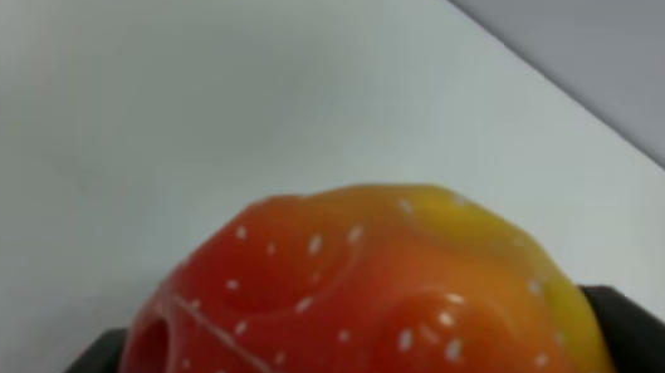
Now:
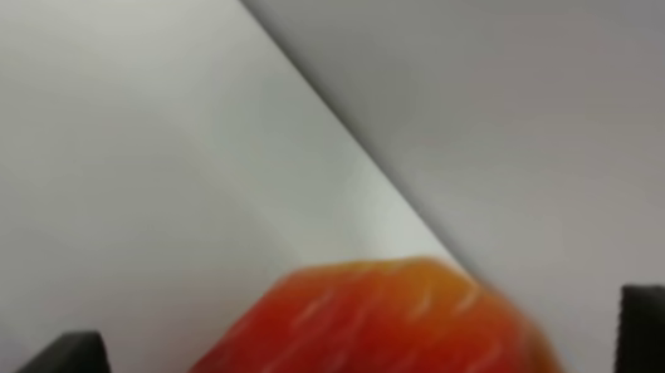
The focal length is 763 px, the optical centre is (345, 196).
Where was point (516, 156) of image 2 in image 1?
out of view
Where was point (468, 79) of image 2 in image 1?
[642, 81]
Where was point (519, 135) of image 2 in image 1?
out of view
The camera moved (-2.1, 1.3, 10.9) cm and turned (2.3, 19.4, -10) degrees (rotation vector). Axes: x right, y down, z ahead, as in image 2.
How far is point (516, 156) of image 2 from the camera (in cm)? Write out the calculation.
In image 1: out of view, so can't triangulate
Depth: about 23.4 cm
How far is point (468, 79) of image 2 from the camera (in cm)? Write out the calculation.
In image 1: (642, 81)
Lens distortion: small
Corrected for the turn = (642, 81) rotated by (-2.3, -19.4, 10) degrees = (382, 147)
Parallax in x = 382 - 468 = -86 px
Pixels from centre = 382 - 345 = 37 px
Depth = (focal length * move right - pixels from centre * move ahead) / parallax = (763 * (-2.1) - 37 * 10.9) / (-86) = (-1602.3 - 403.3) / (-86) = -2005.6 / (-86) = 23.3 cm
